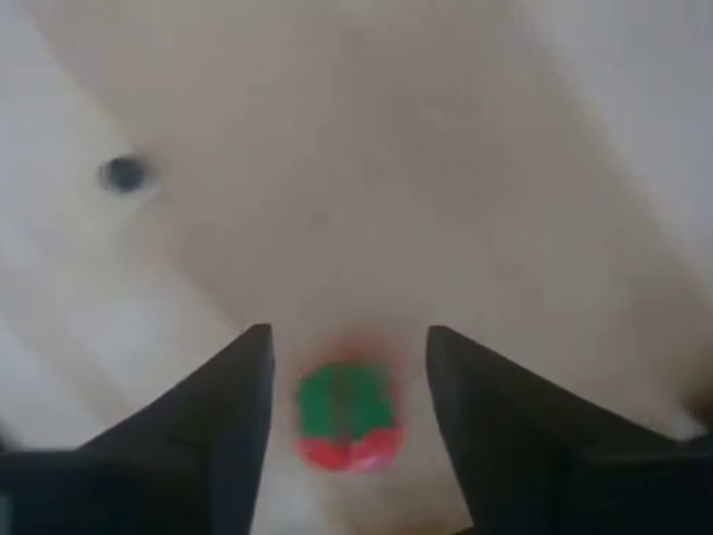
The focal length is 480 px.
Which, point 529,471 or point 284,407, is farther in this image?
point 284,407

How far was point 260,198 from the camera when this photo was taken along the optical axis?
0.178 m

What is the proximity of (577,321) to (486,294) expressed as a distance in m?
0.031

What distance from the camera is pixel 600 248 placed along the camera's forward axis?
163 mm

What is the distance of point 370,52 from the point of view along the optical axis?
15.6cm

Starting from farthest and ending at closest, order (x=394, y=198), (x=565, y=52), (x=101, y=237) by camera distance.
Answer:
(x=101, y=237) > (x=394, y=198) > (x=565, y=52)

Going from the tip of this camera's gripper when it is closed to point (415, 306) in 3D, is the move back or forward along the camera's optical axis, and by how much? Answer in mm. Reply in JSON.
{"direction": "forward", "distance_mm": 71}

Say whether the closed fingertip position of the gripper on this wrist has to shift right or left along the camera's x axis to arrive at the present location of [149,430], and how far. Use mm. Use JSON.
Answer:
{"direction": "left", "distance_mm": 26}

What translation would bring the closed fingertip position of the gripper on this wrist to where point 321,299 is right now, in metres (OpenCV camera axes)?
(-0.015, -0.006, 0.078)

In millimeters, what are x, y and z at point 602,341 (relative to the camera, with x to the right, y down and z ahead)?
(84, 25, 173)

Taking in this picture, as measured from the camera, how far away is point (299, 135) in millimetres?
168

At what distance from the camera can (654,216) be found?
15.7 cm

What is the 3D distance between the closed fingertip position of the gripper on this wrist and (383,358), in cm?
8.3

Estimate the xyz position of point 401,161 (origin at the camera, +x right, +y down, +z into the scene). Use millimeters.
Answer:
(15, -36, 164)

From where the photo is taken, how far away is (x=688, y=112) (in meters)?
0.146

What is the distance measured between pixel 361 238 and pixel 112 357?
0.440 feet

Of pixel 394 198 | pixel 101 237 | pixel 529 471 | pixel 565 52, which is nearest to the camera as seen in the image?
pixel 529 471

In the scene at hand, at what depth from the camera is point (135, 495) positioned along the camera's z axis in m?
0.038

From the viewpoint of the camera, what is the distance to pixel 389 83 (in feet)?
0.517

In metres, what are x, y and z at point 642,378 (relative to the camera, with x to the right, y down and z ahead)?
(0.098, 0.038, 0.174)

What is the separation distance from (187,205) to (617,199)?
0.150 metres

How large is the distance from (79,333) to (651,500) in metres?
0.231

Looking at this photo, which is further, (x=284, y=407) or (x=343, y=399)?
(x=284, y=407)

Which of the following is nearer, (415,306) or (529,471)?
(529,471)

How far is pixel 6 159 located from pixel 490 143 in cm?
19.6

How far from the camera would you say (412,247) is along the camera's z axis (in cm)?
17.4
